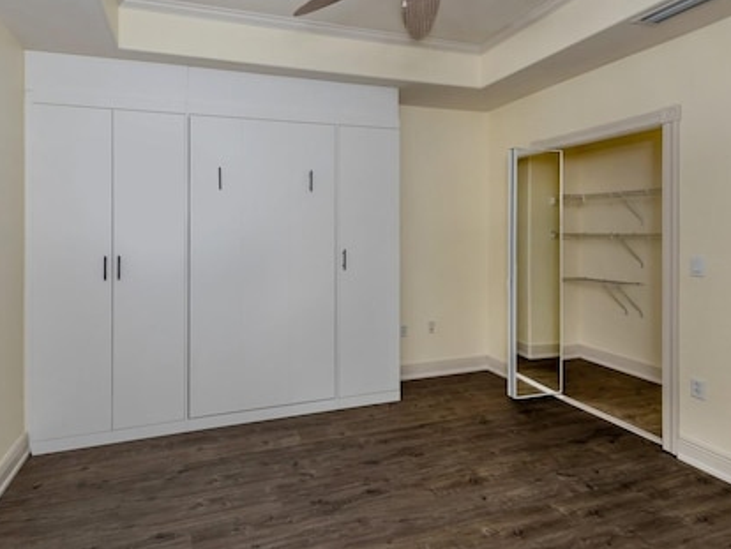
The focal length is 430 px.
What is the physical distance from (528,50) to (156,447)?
3.63 m

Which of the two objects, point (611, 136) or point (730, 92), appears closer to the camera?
point (730, 92)

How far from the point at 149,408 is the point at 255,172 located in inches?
68.1

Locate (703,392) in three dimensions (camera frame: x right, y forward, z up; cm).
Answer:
(187, 291, -64)

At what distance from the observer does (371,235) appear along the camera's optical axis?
3.41 metres

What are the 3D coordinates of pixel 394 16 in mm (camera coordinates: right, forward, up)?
(166, 2767, 1727)

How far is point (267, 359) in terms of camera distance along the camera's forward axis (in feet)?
10.2

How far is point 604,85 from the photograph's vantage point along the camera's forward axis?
10.5 ft

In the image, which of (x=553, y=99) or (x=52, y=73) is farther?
(x=553, y=99)

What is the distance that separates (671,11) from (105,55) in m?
3.24

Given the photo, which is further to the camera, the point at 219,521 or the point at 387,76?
the point at 387,76

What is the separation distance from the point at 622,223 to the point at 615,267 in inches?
16.6

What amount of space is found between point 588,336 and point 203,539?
4.09 m

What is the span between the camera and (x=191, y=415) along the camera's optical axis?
291cm

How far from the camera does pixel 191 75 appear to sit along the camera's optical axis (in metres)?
2.64

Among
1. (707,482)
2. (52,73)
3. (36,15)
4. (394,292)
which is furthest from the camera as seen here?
(394,292)

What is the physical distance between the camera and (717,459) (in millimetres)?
2852

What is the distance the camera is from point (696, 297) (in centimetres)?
289

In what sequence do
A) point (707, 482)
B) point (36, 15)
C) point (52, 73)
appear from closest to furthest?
point (36, 15) < point (52, 73) < point (707, 482)

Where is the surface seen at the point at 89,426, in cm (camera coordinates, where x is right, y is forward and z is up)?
(-177, 262, -95)

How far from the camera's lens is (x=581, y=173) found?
15.1ft

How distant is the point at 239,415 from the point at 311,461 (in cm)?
69

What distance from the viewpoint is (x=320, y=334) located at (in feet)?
10.8
